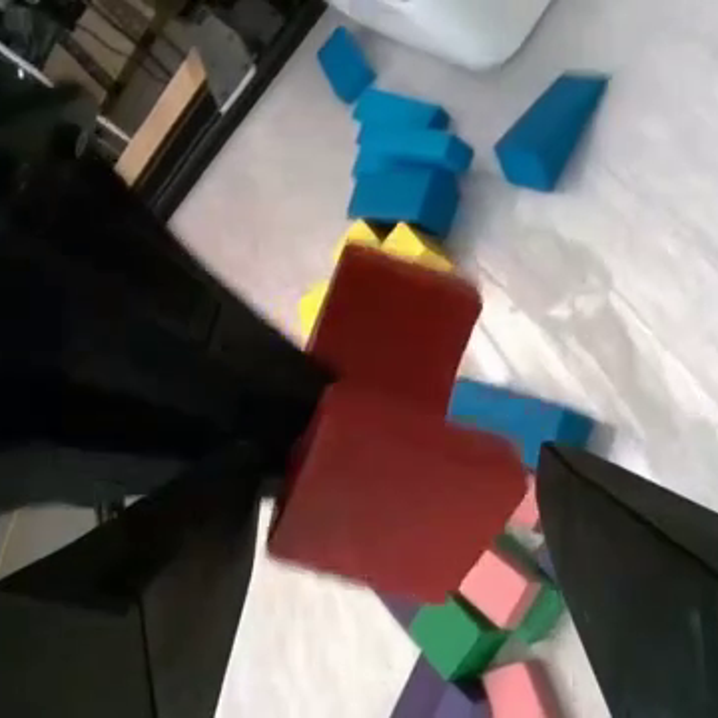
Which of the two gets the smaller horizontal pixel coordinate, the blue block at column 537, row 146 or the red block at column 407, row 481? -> the red block
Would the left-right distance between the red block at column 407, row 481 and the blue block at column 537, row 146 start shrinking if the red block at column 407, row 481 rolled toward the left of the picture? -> no
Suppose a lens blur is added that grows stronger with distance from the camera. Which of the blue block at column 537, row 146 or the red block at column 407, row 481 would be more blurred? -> the blue block
